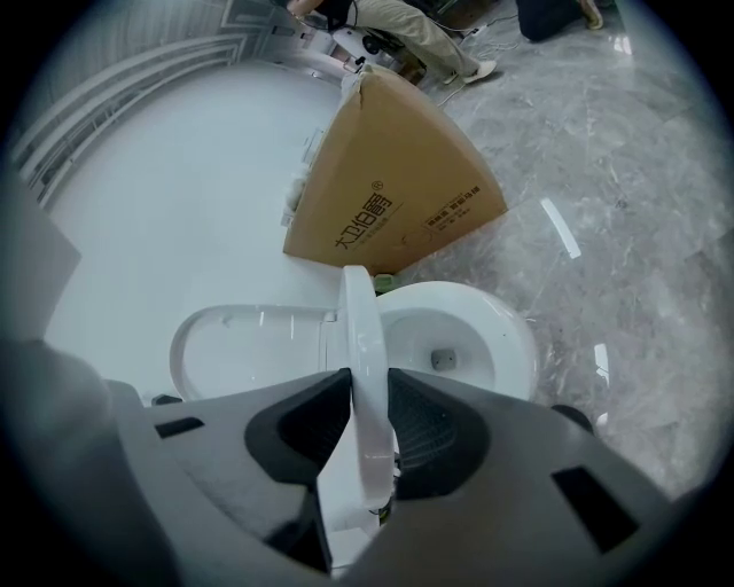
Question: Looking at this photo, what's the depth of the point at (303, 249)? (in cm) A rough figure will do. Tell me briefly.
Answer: Close to 79 cm.

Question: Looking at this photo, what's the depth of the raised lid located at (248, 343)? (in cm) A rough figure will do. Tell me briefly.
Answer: Close to 48 cm.

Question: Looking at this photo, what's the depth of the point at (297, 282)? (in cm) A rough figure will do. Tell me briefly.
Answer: Close to 85 cm.

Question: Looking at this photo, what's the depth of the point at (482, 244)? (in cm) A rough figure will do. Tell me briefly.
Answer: Close to 59 cm.

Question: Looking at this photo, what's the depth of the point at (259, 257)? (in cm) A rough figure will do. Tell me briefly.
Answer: Close to 77 cm.

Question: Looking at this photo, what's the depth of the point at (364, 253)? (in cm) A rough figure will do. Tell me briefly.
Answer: Close to 83 cm.

